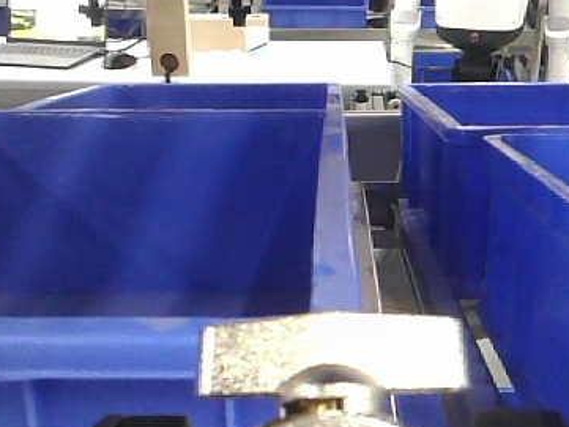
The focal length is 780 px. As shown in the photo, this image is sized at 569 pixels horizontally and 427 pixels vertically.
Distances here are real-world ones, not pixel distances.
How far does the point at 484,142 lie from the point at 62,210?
1.238 ft

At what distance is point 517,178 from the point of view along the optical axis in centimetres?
52.0

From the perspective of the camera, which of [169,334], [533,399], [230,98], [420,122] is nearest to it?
[169,334]

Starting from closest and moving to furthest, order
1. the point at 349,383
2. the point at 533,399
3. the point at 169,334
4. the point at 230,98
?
1. the point at 349,383
2. the point at 169,334
3. the point at 533,399
4. the point at 230,98

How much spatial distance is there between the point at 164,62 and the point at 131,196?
3.335 feet

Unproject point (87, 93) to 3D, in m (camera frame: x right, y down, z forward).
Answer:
(-0.251, -0.153, 0.994)

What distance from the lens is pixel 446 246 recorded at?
2.351ft

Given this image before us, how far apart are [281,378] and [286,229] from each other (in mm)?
574

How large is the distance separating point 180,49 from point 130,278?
1019 mm

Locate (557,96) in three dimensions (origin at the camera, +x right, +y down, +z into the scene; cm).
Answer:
(36.7, -15.7, 101.5)

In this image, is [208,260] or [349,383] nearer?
[349,383]

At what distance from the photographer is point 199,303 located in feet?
2.266

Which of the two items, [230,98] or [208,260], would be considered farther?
[230,98]

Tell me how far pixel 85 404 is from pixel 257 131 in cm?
44.2

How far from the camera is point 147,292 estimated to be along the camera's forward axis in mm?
711

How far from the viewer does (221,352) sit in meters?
0.116

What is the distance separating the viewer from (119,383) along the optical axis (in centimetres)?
24.6

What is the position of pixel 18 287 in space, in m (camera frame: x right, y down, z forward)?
(-0.246, 0.069, 0.716)

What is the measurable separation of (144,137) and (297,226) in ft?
0.509

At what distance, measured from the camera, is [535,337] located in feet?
1.628

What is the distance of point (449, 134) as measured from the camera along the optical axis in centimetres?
66.9

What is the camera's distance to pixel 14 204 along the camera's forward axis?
0.696 m

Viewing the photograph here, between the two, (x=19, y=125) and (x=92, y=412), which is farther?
(x=19, y=125)
